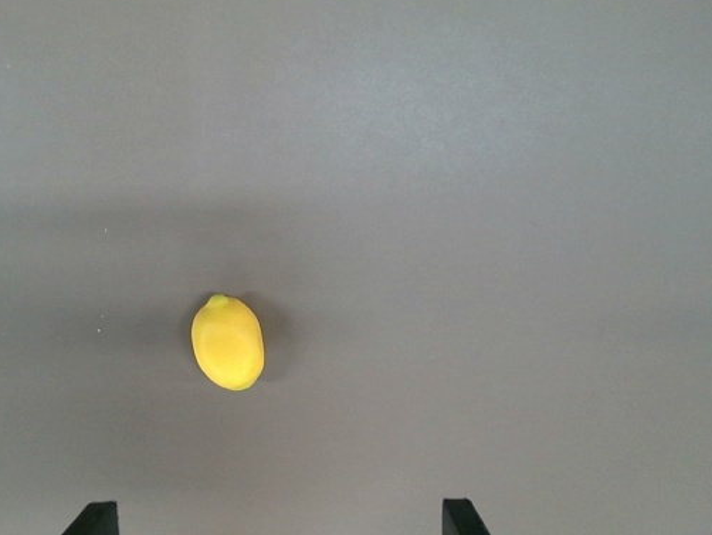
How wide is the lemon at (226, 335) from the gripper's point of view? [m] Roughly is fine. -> around 0.06 m
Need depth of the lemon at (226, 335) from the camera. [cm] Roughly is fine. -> around 48 cm
